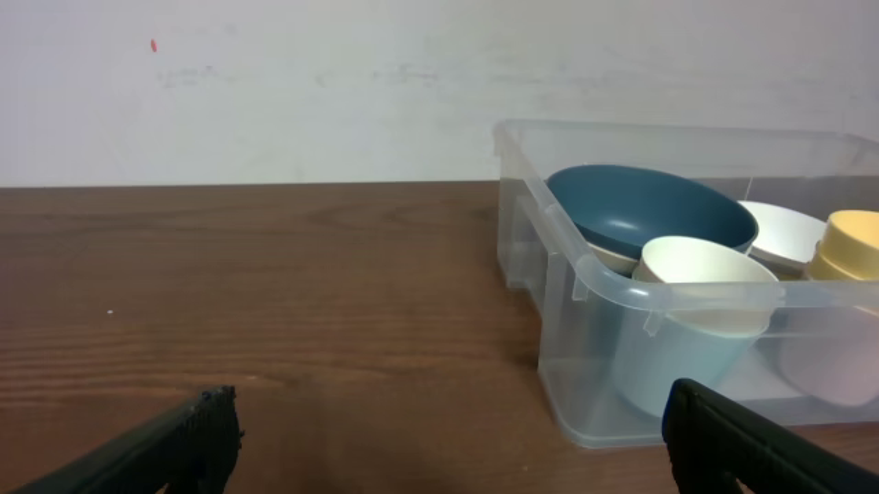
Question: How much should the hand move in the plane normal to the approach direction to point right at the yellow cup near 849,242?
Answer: right 248 millimeters, then down 43 millimeters

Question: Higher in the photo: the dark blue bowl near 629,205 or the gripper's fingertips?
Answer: the dark blue bowl near 629,205

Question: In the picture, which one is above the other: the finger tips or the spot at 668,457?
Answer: the finger tips

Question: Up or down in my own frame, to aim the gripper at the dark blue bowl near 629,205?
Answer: down

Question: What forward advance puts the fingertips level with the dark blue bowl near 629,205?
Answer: approximately 343 millimeters

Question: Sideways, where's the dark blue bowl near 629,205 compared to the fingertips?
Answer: right 185 millimeters

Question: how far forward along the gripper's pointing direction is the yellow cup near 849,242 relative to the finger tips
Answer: approximately 172 millimeters

